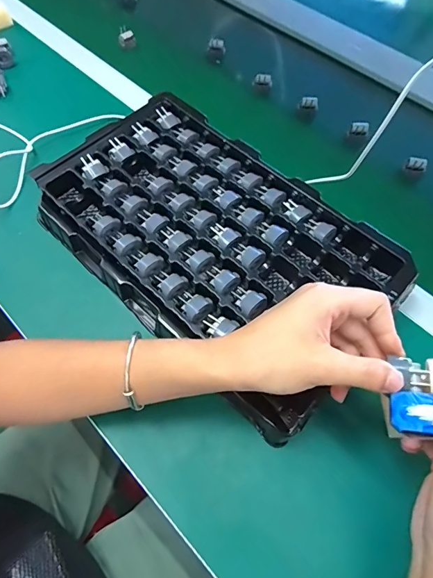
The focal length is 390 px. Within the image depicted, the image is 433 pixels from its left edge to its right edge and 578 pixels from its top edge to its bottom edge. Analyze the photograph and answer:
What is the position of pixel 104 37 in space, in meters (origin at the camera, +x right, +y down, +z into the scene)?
(-0.401, -0.900, 1.341)

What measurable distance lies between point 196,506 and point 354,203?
0.503 metres

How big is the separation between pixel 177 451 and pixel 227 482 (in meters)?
0.049

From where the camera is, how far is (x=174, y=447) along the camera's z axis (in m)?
0.339

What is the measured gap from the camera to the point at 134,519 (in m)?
0.469

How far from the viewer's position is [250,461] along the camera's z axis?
1.107ft

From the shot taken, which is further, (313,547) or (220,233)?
(220,233)

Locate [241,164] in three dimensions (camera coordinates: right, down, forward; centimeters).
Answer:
(2.7, -14.0, 43.2)

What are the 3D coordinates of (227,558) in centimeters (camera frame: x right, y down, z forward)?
(0.9, 21.3, 31.3)

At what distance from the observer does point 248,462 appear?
13.28 inches

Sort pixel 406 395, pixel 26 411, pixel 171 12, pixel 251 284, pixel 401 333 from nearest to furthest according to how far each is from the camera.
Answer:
pixel 406 395
pixel 26 411
pixel 251 284
pixel 401 333
pixel 171 12

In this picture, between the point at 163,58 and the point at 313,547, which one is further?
the point at 163,58

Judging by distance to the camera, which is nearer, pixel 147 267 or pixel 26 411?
pixel 26 411

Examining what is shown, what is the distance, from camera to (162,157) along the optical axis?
0.432 m

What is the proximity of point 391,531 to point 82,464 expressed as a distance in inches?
13.16

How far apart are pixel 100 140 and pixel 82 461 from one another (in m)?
0.376

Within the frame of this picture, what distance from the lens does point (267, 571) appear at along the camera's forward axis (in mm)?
309

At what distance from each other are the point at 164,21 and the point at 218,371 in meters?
1.457

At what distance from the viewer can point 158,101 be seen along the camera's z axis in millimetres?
456

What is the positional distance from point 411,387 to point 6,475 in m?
0.429

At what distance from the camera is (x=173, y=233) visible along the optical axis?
390 millimetres

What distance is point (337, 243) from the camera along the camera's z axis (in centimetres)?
40.3

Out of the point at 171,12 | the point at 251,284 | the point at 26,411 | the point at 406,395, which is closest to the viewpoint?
the point at 406,395
